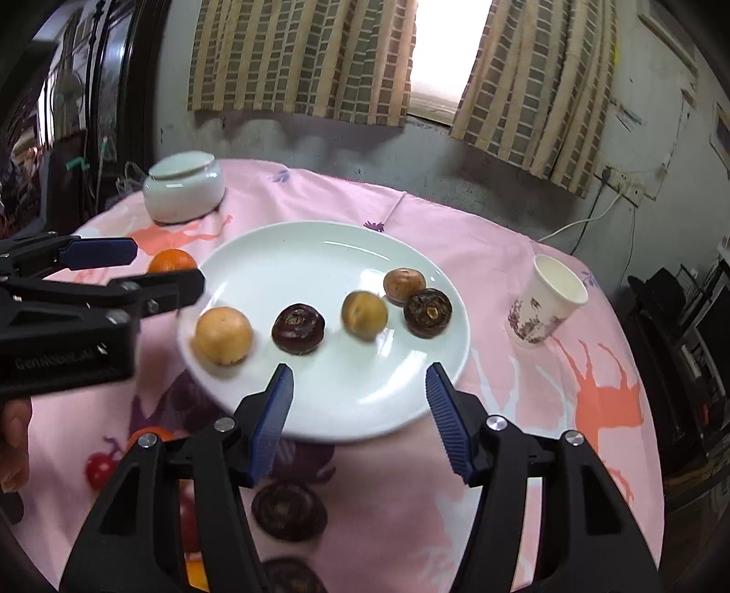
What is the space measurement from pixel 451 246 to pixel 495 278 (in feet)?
0.259

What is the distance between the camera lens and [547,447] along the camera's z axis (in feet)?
0.215

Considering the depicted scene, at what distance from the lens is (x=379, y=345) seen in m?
0.240

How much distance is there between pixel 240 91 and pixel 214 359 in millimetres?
1077

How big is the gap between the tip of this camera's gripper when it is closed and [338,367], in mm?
92

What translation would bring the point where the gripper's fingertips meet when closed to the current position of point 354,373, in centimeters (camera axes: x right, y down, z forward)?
(-0.7, 2.3, 8.6)

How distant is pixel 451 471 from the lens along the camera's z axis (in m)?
0.165

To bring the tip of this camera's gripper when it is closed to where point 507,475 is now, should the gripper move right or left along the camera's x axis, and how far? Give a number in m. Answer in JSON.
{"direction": "right", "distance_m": 0.035}

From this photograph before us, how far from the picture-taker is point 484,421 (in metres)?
0.076

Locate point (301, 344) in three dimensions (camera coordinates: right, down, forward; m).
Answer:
(-0.046, 0.035, 0.210)

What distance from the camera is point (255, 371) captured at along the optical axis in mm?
199

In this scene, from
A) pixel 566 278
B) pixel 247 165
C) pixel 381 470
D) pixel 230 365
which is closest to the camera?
pixel 381 470

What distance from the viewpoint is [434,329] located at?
24.6 cm

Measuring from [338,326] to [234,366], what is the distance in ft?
0.316

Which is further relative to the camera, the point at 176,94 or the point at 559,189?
the point at 176,94

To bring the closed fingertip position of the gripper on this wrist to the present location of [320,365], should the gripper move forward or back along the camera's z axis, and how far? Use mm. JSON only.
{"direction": "forward", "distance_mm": 86}

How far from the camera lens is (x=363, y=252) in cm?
31.9

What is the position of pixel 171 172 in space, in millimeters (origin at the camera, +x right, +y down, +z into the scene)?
(-265, -175, 295)

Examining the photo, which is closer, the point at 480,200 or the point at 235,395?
the point at 235,395

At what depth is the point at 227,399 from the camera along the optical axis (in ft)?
0.503

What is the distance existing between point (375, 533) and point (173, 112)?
1634 mm

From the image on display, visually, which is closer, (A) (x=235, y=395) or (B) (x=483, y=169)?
(A) (x=235, y=395)

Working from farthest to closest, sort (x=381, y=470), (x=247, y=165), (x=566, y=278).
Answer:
(x=247, y=165)
(x=566, y=278)
(x=381, y=470)

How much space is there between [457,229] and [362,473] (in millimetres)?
377

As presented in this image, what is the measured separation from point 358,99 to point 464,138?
33.5 cm

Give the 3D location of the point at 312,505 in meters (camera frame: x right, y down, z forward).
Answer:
(-0.028, 0.116, 0.124)

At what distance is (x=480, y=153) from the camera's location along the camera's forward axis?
2.522 feet
